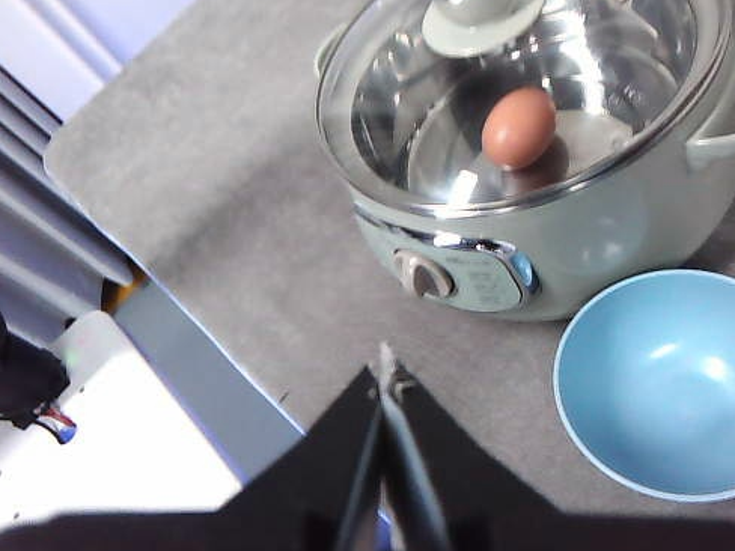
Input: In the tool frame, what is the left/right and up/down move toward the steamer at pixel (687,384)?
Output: 16.6 cm right, then 13.2 cm down
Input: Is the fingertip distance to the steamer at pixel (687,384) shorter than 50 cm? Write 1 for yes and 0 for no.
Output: 1
